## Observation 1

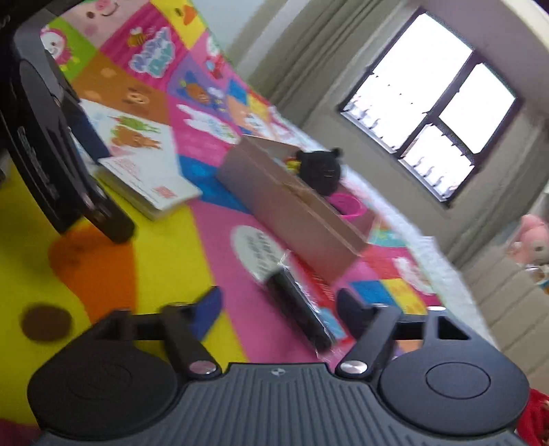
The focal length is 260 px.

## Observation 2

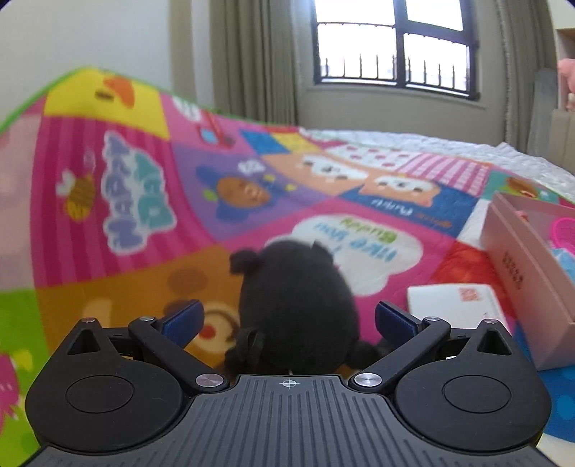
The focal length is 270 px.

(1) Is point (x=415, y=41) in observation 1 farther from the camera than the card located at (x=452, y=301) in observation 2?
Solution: yes
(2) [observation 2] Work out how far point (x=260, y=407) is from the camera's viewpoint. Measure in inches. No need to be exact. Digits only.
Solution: 2
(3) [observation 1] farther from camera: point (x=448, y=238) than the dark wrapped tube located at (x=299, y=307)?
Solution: yes
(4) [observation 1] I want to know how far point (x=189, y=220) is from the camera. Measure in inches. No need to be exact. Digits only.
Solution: 9
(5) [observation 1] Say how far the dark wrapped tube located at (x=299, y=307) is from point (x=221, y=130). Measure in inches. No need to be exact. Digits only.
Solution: 17
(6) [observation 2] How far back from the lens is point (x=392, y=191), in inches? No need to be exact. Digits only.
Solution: 16
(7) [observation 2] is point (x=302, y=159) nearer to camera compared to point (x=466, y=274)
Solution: no
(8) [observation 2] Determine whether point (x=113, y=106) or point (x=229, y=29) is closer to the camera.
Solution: point (x=113, y=106)
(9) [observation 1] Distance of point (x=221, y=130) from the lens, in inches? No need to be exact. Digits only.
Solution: 19
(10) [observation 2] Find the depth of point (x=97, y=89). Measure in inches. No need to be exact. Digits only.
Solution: 10
